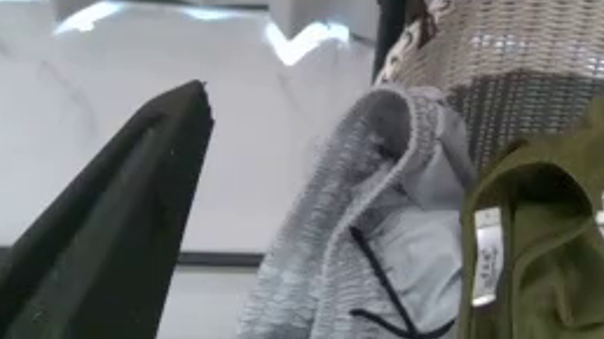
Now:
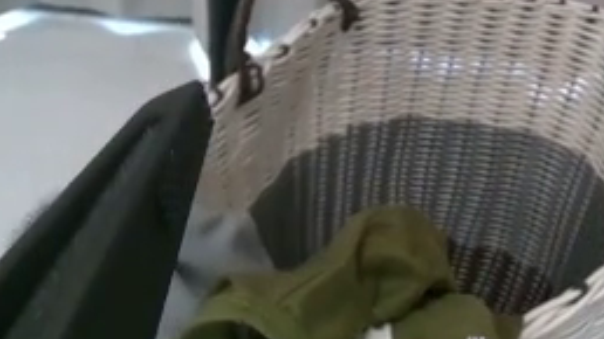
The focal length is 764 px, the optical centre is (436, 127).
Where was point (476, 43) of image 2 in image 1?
[581, 3]
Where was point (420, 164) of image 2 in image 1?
[527, 113]
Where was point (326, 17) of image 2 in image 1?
out of view
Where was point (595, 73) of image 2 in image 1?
out of view
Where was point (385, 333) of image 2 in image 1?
out of view
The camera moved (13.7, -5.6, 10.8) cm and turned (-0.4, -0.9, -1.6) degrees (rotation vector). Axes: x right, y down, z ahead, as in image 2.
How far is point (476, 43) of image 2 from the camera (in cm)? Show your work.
Same point in image 1: (581, 3)
Lens distortion: small
Without the rotation = (581, 3) rotated by (0.4, 0.9, 1.6) degrees = (597, 1)
Parallax in x = 597 − 476 = 121 px
Pixels from centre = 597 − 436 = 161 px
Depth = (focal length × move right − pixels from centre × move ahead) ÷ parallax = (764 × 13.7 − 161 × 10.8) ÷ 121 = (10466.8 − 1738.8) ÷ 121 = 8728 ÷ 121 = 72.1 cm
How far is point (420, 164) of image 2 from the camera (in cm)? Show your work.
Same point in image 1: (527, 113)
Lens distortion: small
Without the rotation = (527, 113) rotated by (0.4, 0.9, 1.6) degrees = (540, 110)
Parallax in x = 540 − 420 = 120 px
Pixels from centre = 540 − 436 = 104 px
Depth = (focal length × move right − pixels from centre × move ahead) ÷ parallax = (764 × 13.7 − 104 × 10.8) ÷ 120 = (10466.8 − 1123.2) ÷ 120 = 9343.6 ÷ 120 = 77.9 cm
